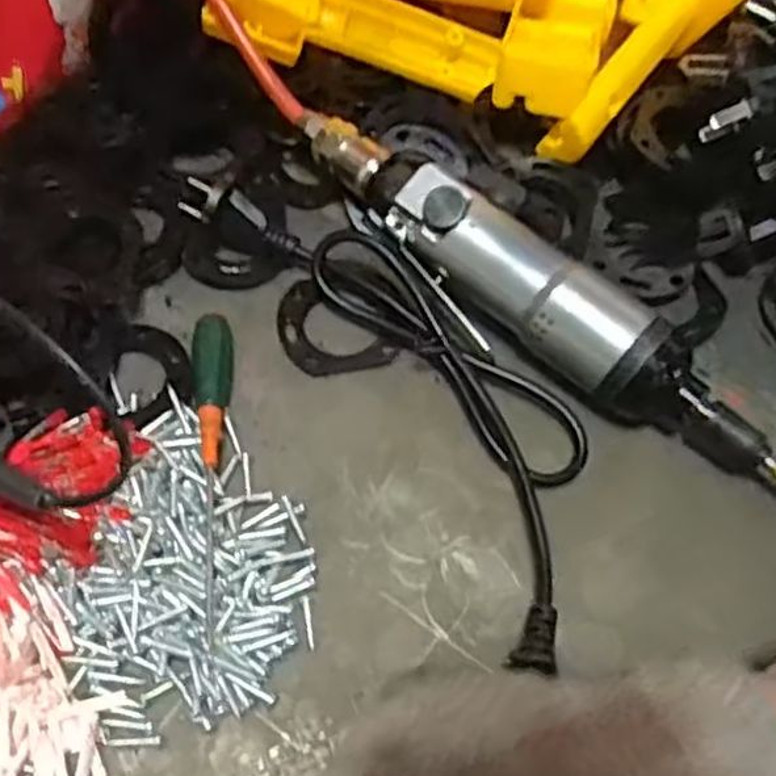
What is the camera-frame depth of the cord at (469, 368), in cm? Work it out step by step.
Edges: (191, 173), (551, 674)
True size parallel to the image plane ~ 26.0 cm
Apparent size = sqrt((551 - 191)**2 + (674 - 173)**2) = 617 px
Focal length ~ 820 px
Distance = focal length * true size / apparent size = 820 * 26.0 / 617 = 34.6 cm
